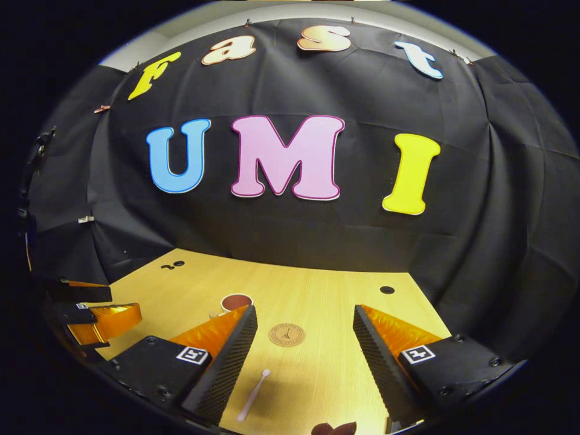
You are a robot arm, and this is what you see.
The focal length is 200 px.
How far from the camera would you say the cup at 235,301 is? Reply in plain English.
The estimated depth of the cup at 235,301 from the camera is 40.5 centimetres.

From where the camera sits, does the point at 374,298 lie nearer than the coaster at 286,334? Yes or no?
no

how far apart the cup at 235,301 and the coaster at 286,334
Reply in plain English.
The actual distance between the cup at 235,301 and the coaster at 286,334 is close to 14.7 centimetres.

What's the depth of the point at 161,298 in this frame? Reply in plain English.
In this image, the depth of the point at 161,298 is roughly 46.0 centimetres.

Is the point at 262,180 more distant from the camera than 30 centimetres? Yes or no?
yes

